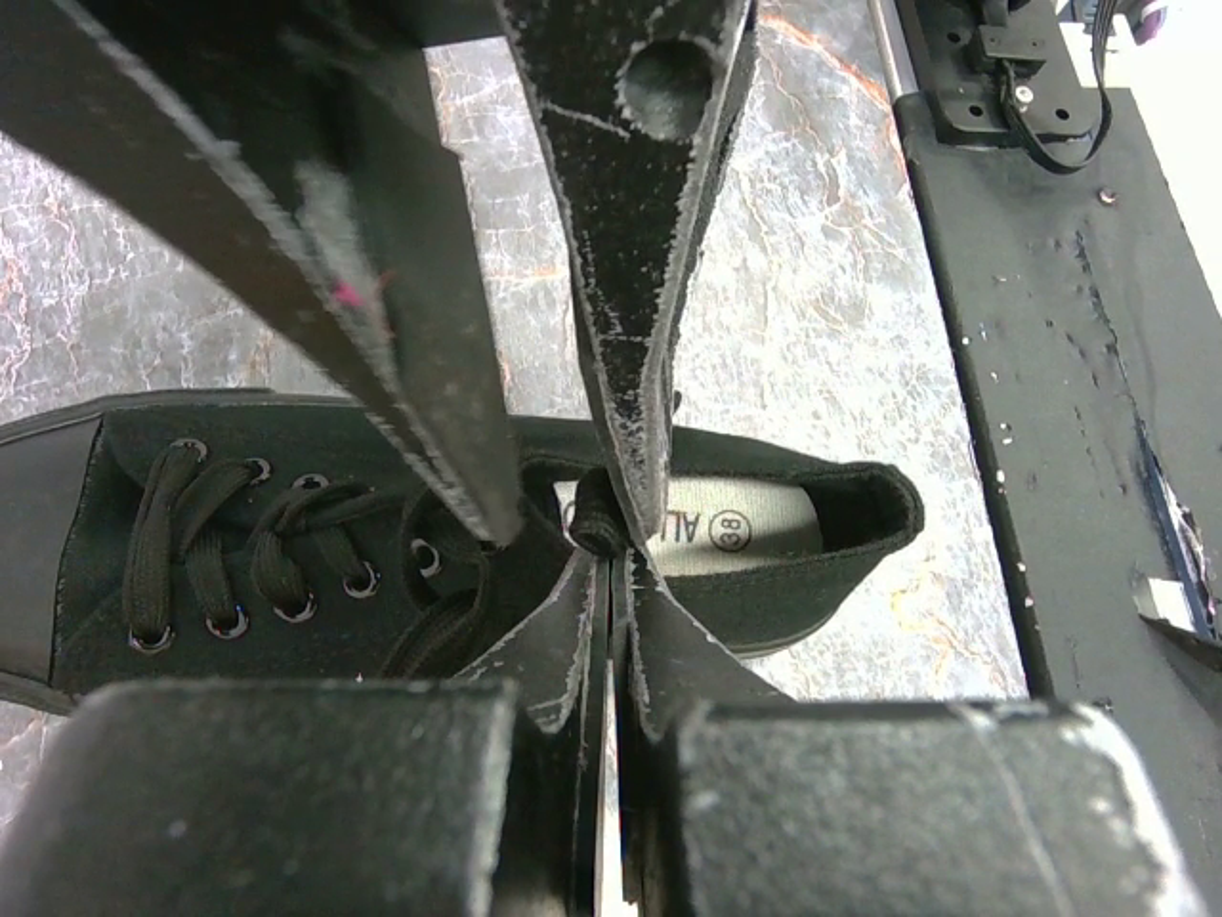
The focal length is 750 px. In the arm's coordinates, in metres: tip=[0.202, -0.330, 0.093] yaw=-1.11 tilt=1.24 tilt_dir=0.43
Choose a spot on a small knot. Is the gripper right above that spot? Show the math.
Small knot: pixel (596, 530)
Going straight down, the gripper lands at: (613, 554)
Error right in the image ≈ -0.004 m
Error up in the image ≈ -0.001 m
Image right, in the arm's axes = (cos(yaw), sin(yaw)) = (cos(-1.11), sin(-1.11)) = (0.445, -0.896)
Image up, in the arm's axes = (-sin(yaw), cos(yaw)) = (0.896, 0.445)
Move = error right * image right + error up * image up = -0.004 * (0.445, -0.896) + (-0.001) * (0.896, 0.445) = (-0.003, 0.003) m
New position = tip + move = (0.202, -0.330) + (-0.003, 0.003) = (0.199, -0.327) m
Length of the move = sqrt((-0.003)^2 + 0.003^2) = 0.004 m
Lined up (within 0.02 m)? 0.004 < 0.02, so yes
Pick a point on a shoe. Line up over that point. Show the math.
Shoe: pixel (193, 533)
Going straight down, the gripper lands at: (613, 554)
Error right in the image ≈ -0.096 m
Error up in the image ≈ 0.011 m
Image right, in the arm's axes = (cos(yaw), sin(yaw)) = (cos(-1.11), sin(-1.11)) = (0.445, -0.896)
Image up, in the arm's axes = (-sin(yaw), cos(yaw)) = (0.896, 0.445)
Move = error right * image right + error up * image up = -0.096 * (0.445, -0.896) + 0.011 * (0.896, 0.445) = (-0.033, 0.091) m
New position = tip + move = (0.202, -0.330) + (-0.033, 0.091) = (0.169, -0.239) m
Length of the move = sqrt((-0.033)^2 + 0.091^2) = 0.097 m
Lined up to begin with (within 0.02 m)? 0.097 >= 0.02, so no
